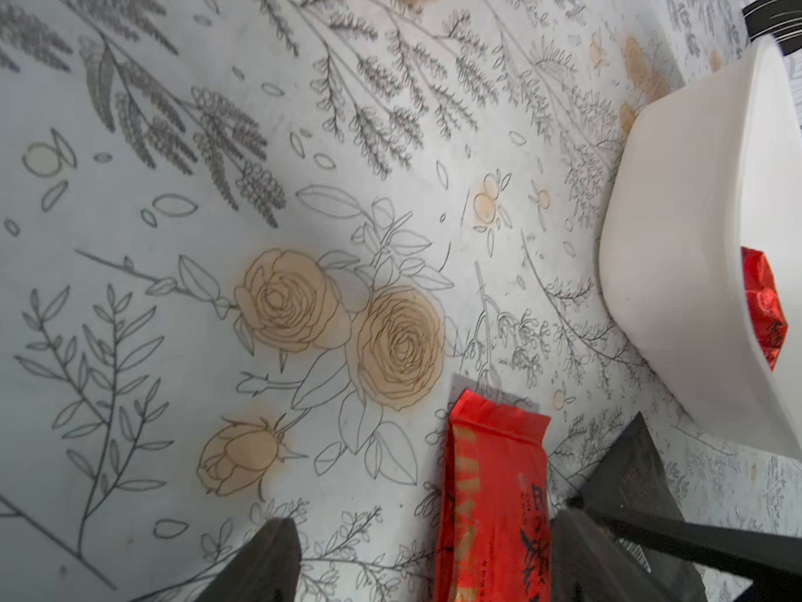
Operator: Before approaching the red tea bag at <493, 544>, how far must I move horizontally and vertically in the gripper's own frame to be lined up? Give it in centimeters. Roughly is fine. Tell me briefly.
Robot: Move 2 cm to the right and 4 cm down.
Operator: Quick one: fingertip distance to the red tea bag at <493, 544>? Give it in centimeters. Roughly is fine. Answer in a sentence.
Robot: The Euclidean distance from the gripper fingertips to the red tea bag at <493, 544> is 5 cm.
